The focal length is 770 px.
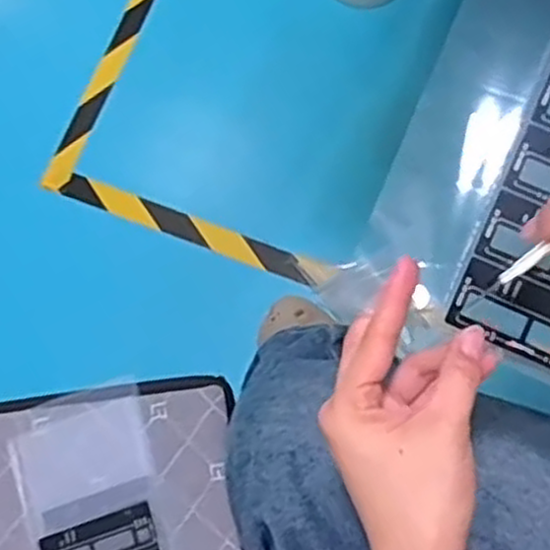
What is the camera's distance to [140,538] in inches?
24.66

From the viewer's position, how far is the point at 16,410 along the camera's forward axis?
2.194ft

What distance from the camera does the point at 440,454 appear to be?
0.326m

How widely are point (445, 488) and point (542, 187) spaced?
0.492 ft

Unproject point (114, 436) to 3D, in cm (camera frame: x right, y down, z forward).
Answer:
(-12.5, 12.9, 65.0)

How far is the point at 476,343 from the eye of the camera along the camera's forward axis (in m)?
0.355

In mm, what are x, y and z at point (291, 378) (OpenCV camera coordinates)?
(12, 65, 489)

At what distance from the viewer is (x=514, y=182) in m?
0.362

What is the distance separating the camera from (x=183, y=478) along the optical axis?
632 millimetres

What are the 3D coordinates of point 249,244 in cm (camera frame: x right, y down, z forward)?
(-3.3, -4.6, 114.2)

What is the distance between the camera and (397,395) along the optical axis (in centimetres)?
37.5

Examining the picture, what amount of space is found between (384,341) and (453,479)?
2.66 inches

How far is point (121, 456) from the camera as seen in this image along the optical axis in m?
0.647

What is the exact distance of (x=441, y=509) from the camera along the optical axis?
321mm

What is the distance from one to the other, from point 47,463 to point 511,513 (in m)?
0.380
